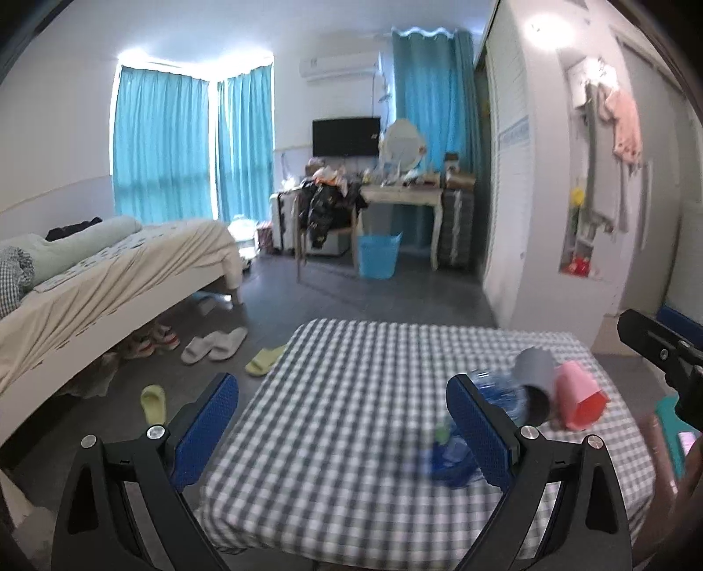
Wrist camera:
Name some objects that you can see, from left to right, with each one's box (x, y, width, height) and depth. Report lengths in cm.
1. teal curtain: [113, 67, 99, 156]; 235.9 cm
2. green slipper: [140, 385, 27, 41]; 90.1 cm
3. white slipper: [181, 331, 45, 34]; 123.1 cm
4. bed: [197, 319, 457, 251]; 24.8 cm
5. white slipper: [208, 327, 40, 34]; 127.0 cm
6. teal curtain: [216, 65, 57, 158]; 306.9 cm
7. green slipper: [245, 345, 41, 32]; 116.7 cm
8. black monitor: [312, 117, 68, 40]; 241.0 cm
9. blue trash bin: [358, 233, 44, 46]; 205.7 cm
10. round mirror: [380, 119, 45, 53]; 227.0 cm
11. gray cup: [512, 347, 44, 79]; 26.4 cm

